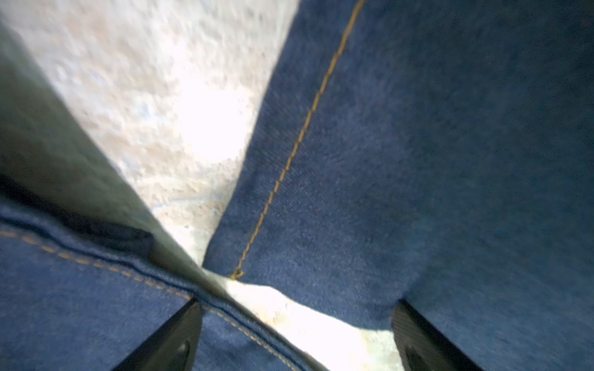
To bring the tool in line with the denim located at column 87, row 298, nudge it left.
